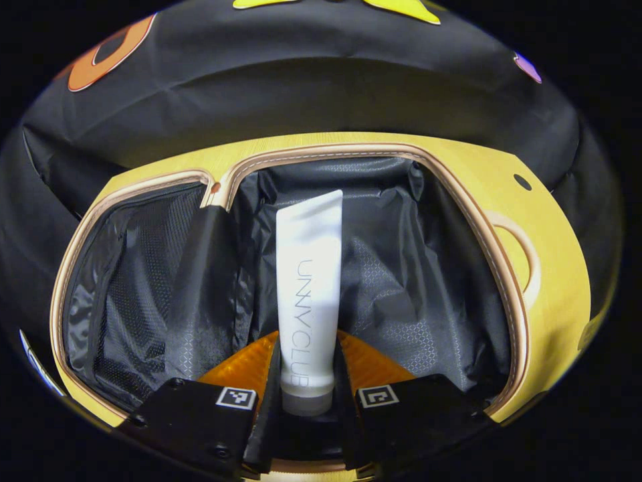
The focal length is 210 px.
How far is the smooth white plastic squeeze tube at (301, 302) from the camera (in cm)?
10.7
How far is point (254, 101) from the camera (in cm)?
27.4
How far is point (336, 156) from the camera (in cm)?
19.7
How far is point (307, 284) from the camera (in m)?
0.10
